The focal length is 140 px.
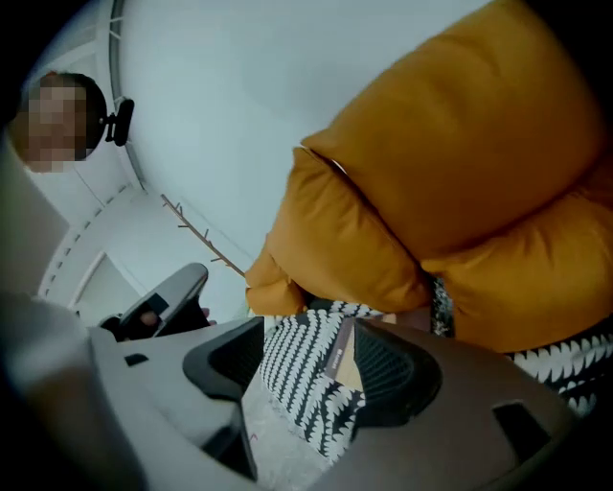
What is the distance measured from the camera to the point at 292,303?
1.995 ft

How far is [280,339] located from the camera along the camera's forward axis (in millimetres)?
598

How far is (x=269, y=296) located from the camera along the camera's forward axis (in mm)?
663

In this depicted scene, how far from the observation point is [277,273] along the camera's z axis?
0.661 meters

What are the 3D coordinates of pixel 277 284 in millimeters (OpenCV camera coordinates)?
(-135, 181, 647)

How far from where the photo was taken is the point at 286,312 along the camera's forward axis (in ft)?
2.080

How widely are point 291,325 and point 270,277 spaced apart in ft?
0.818

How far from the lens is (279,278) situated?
2.177 feet

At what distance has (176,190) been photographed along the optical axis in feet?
3.498

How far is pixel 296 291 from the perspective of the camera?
0.612 meters

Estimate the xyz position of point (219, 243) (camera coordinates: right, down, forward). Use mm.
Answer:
(-880, -21, 1342)

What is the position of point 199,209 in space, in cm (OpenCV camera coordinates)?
(-96.8, -32.3, 112.0)

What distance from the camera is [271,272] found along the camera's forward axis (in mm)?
680
